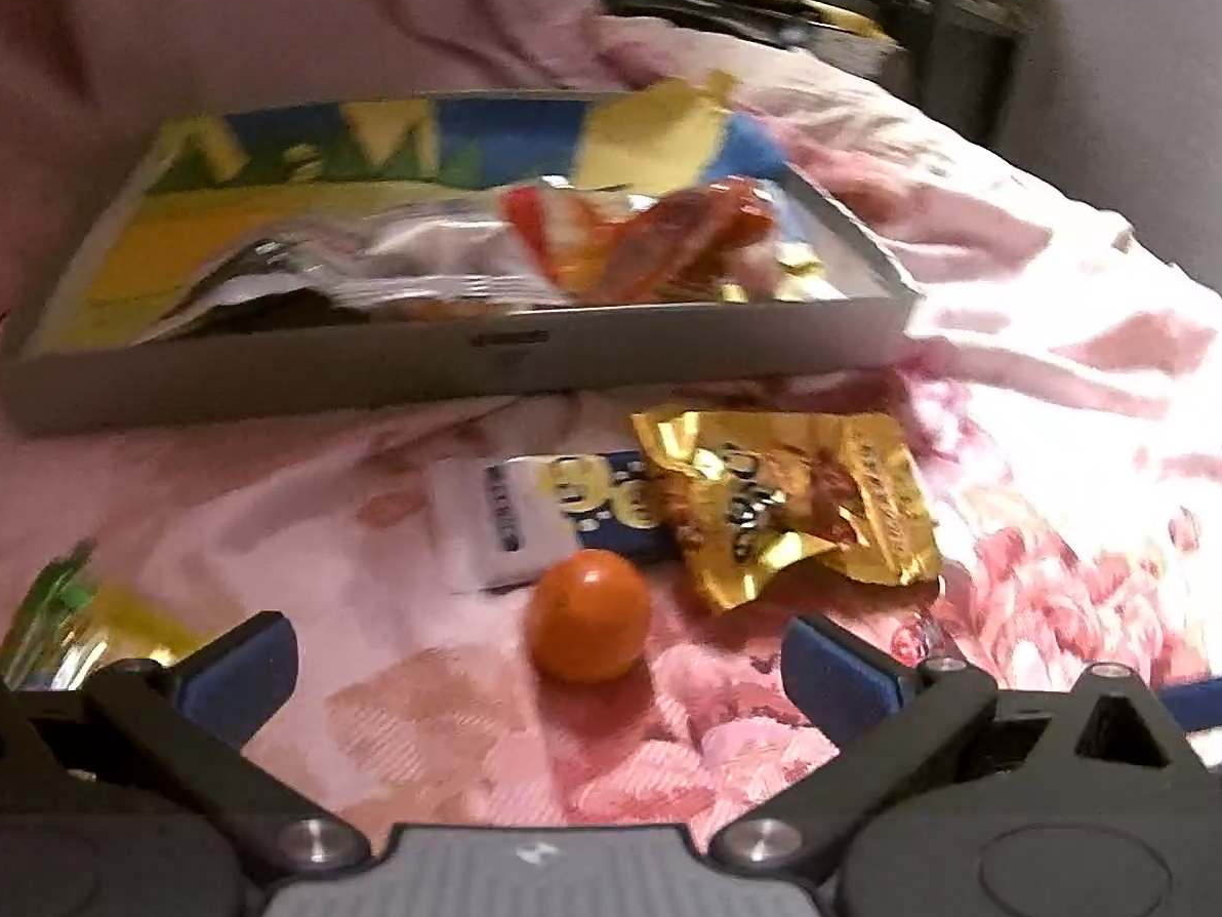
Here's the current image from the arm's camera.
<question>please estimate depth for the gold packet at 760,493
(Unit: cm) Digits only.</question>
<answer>22</answer>
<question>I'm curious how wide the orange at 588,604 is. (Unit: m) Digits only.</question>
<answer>0.03</answer>
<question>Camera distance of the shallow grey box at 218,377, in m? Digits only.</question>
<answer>0.24</answer>
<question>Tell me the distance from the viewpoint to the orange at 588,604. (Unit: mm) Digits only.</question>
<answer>181</answer>
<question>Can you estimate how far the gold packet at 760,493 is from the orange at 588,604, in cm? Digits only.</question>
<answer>7</answer>
